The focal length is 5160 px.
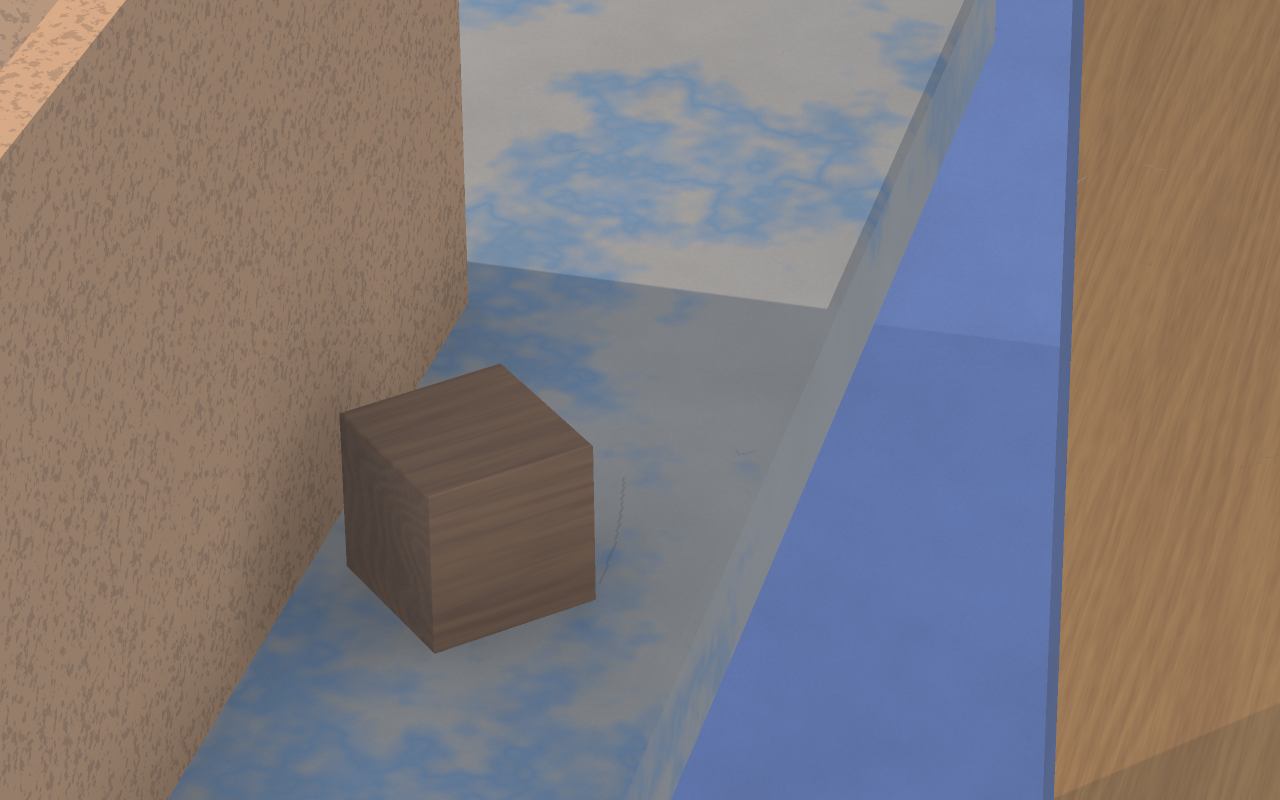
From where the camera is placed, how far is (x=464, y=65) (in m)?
1.26

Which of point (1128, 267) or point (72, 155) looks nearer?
point (72, 155)

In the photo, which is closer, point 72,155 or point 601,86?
point 72,155

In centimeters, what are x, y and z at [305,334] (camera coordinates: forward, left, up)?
(104.7, 6.8, 1.3)

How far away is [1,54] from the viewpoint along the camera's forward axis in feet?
3.77

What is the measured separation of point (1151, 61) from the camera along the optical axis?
2.80 metres

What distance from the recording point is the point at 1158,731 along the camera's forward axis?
7.437ft

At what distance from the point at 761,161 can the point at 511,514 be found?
20.5 centimetres

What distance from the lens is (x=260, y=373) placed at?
1022 millimetres

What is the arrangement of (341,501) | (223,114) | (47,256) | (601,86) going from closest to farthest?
(47,256) → (223,114) → (341,501) → (601,86)

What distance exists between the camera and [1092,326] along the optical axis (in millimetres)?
2564

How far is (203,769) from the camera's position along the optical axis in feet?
3.31

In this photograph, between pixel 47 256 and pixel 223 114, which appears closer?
pixel 47 256

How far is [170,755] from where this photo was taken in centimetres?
99.9

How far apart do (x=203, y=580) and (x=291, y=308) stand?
6.4cm

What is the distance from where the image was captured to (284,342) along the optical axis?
103.4 cm

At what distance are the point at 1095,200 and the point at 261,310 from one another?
5.533ft

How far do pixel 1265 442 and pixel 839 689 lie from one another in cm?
98.2

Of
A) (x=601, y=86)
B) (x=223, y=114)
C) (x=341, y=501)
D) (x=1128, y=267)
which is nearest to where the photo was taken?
(x=223, y=114)

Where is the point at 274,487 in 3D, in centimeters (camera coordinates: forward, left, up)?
(104.1, 7.4, -1.8)

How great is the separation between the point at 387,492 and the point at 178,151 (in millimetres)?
111

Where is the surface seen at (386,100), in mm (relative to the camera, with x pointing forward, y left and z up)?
(1080, 53, 63)

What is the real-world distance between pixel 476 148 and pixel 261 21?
9.18 inches
